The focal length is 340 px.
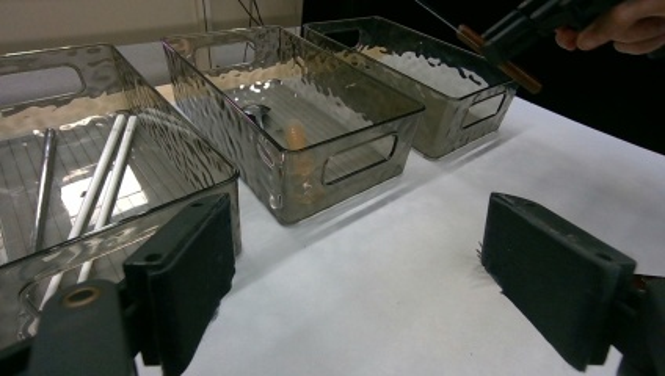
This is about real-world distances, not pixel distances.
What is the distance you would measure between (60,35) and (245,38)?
0.701 meters

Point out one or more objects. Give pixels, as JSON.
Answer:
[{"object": "knife", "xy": [523, 79]}]

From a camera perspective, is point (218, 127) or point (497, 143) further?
point (497, 143)

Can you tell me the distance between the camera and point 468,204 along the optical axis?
0.331 meters

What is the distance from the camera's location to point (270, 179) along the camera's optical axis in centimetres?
26.6

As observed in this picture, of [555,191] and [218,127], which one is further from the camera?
[555,191]

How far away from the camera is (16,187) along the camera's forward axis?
11.05 inches

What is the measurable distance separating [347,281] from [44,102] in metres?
0.348

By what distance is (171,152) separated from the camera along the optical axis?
0.310 m

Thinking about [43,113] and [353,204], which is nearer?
[353,204]

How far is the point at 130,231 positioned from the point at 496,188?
330mm

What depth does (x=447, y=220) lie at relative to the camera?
311 mm

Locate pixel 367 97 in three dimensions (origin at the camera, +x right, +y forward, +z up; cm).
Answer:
(3.8, 36.6, 9.7)

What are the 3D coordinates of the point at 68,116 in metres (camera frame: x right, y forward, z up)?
(-0.278, 0.355, 0.076)

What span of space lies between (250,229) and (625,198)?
1.310 ft

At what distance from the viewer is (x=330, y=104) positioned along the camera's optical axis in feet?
1.386

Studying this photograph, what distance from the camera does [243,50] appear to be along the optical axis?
445 millimetres

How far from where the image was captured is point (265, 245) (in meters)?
0.266
